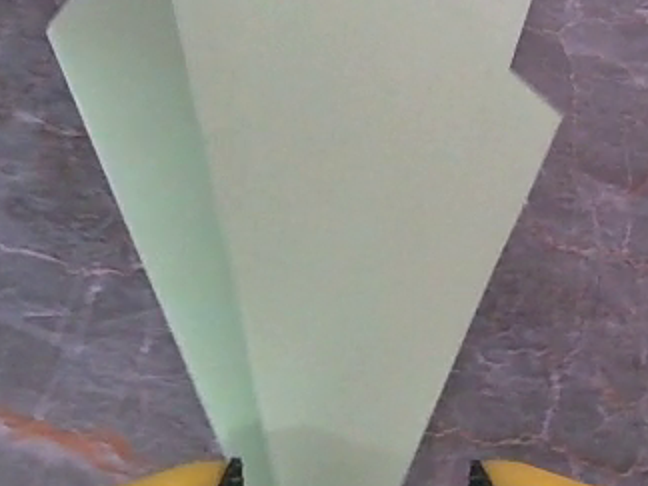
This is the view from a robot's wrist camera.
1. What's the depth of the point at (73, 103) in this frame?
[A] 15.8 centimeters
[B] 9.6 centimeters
A
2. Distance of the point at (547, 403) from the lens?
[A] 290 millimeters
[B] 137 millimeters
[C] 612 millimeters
B
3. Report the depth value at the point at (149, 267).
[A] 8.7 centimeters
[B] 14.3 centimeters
B
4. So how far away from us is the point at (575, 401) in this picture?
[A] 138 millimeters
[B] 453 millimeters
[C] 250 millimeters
A
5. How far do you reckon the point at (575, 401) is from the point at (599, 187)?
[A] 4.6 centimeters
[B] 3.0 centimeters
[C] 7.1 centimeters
A
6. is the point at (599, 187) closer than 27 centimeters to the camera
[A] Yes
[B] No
A
